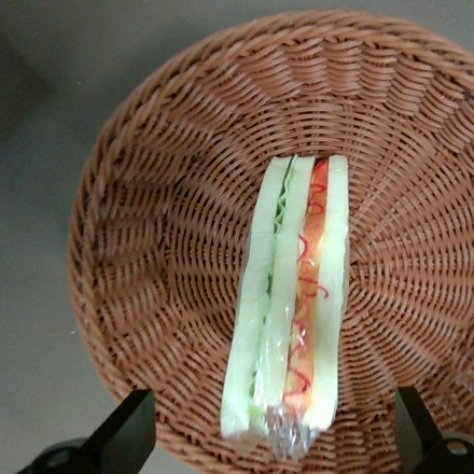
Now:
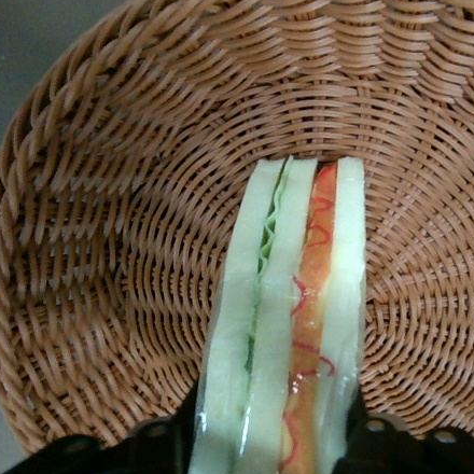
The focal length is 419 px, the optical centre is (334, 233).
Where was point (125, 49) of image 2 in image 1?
[184, 81]
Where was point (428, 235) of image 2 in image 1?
[396, 211]
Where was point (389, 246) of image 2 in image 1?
[368, 220]
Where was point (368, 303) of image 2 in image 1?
[353, 263]
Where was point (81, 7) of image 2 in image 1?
[140, 47]
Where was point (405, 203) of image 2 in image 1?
[379, 188]
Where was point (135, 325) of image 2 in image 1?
[175, 285]
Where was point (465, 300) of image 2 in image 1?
[425, 260]
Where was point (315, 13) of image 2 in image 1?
[313, 55]
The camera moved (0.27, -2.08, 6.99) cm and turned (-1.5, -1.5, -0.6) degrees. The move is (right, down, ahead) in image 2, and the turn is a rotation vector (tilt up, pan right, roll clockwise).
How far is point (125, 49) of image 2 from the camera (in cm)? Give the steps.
In image 1: (184, 81)
Lens distortion: small
With the camera's turn undone = (184, 81) rotated by (1.5, 1.5, 0.6) degrees = (196, 68)
Parallax in x = 196 - 125 = 71 px
Pixels from centre = 196 - 334 = -138 px
Depth = (focal length · move right - pixels from centre · move ahead) / parallax = (419 · 0.27 - (-138) · 6.99) / 71 = (113.13 - (-964.62)) / 71 = 1077.75 / 71 = 15.2 cm
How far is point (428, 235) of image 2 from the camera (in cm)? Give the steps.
In image 1: (396, 211)
Lens distortion: small
With the camera's turn undone = (396, 211) rotated by (1.5, 1.5, 0.6) degrees = (408, 201)
Parallax in y = 201 - 235 = -34 px
Pixels from centre = 201 - 233 = -32 px
Depth = (focal length · move down - pixels from centre · move ahead) / parallax = (419 · (-2.08) - (-32) · 6.99) / (-34) = (-871.52 - (-223.68)) / (-34) = -647.84 / (-34) = 19.1 cm
